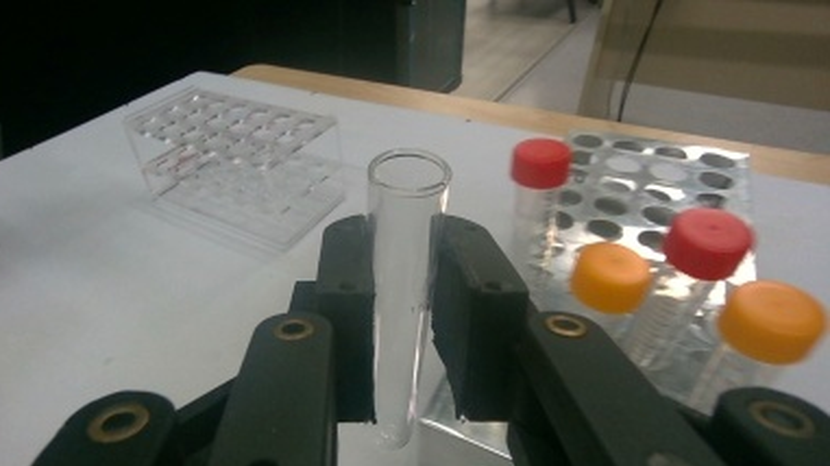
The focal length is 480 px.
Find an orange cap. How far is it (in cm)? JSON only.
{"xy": [770, 321], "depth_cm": 11.7}
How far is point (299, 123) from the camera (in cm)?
35.6
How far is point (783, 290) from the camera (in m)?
0.123
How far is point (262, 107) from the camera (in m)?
0.379
